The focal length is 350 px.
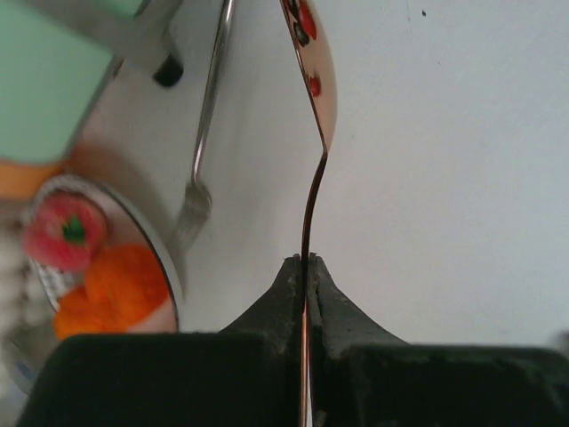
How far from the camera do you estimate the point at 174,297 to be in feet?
0.913

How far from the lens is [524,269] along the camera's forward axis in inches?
6.64

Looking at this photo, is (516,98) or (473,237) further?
(473,237)

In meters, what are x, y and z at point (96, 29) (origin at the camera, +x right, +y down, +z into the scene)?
(-0.100, -0.099, 0.183)

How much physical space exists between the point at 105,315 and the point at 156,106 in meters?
0.167

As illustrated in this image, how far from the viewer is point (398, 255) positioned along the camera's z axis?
0.651 feet

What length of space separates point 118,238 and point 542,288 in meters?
0.311

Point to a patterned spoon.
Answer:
(311, 197)

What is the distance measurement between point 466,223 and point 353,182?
0.062 m

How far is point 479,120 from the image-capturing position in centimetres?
16.0

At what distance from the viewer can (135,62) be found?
22.0 centimetres

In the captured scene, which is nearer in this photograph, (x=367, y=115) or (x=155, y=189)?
(x=367, y=115)

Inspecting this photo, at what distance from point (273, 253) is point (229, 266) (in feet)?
0.145

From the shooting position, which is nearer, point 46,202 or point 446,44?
point 446,44

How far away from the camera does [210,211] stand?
260 mm

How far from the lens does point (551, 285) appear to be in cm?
16.5

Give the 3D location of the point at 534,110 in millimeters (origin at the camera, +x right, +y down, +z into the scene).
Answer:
(108, -45, 149)

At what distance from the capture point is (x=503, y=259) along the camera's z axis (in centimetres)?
17.2
